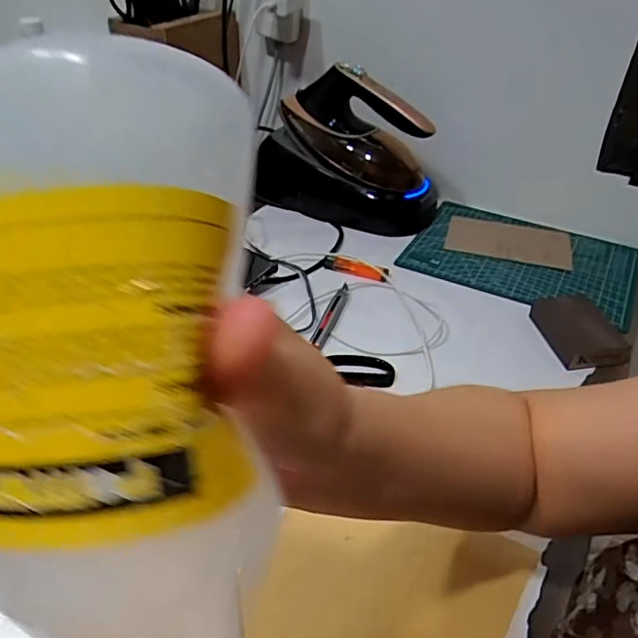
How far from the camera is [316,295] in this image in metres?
0.713

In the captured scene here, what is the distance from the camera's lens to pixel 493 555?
1.431 ft

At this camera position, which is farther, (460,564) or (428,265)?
(428,265)

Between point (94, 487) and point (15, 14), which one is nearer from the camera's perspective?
point (94, 487)

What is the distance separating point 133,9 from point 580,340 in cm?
74.5

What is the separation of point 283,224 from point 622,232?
1.640ft

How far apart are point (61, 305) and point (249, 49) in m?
0.922

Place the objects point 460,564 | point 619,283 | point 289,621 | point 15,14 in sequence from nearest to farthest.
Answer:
point 289,621 → point 460,564 → point 619,283 → point 15,14

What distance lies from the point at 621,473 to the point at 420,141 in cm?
60.9

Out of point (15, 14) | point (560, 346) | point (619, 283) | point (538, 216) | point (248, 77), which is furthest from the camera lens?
point (15, 14)

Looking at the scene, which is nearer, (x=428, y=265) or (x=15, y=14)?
(x=428, y=265)

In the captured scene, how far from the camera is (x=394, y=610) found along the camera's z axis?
401 mm

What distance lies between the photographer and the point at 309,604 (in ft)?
1.286

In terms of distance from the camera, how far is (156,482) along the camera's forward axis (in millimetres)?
110

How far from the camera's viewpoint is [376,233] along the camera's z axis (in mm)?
837

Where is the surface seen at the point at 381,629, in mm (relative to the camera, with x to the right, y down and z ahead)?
(43, 215, 392)

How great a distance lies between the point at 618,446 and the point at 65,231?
0.951 feet

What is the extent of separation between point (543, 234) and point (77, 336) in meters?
0.844

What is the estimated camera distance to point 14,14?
3.856 ft

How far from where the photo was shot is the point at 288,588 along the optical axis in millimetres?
394

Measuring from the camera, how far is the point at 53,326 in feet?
0.356

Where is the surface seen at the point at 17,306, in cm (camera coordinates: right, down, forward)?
(-5.8, -0.2, 10.9)

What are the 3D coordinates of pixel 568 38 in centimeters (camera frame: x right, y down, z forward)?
(37.1, -41.7, 84.3)
